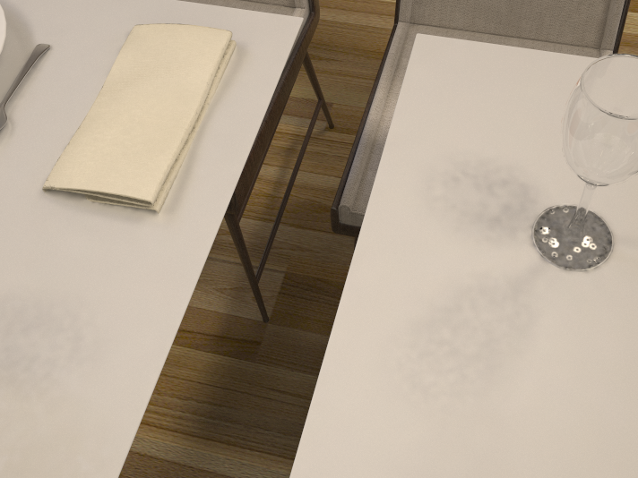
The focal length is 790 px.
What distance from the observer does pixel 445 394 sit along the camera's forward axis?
0.75m

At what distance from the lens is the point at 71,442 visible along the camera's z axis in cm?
75

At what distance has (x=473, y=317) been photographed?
790 millimetres

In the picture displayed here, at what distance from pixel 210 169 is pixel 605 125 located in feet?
1.49

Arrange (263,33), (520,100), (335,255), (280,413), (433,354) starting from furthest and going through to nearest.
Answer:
(335,255) > (280,413) > (263,33) > (520,100) > (433,354)

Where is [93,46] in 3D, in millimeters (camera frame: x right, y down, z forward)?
(-295, -253, 1040)

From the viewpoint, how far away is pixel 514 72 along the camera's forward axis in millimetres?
965

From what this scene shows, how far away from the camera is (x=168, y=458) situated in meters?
1.52

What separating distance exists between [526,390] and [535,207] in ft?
0.70

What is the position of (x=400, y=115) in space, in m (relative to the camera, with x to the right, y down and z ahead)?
(0.10, -0.15, 0.94)

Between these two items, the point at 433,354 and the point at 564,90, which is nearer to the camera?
the point at 433,354

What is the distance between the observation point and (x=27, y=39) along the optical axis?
1.05 metres

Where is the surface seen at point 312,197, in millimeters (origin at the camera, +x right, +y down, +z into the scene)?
(-15, -96, 1821)

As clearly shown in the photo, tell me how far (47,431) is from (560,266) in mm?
529

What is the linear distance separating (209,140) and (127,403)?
12.9 inches

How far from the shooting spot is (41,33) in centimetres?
106

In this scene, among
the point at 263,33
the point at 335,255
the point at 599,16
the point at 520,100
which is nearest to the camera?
the point at 520,100

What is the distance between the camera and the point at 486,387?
0.75 meters

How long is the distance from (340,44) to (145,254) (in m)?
1.36

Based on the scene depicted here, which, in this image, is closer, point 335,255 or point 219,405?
point 219,405

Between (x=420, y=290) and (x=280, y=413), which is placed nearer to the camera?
(x=420, y=290)

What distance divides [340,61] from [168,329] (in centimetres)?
138

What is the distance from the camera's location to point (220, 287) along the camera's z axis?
1.71 m
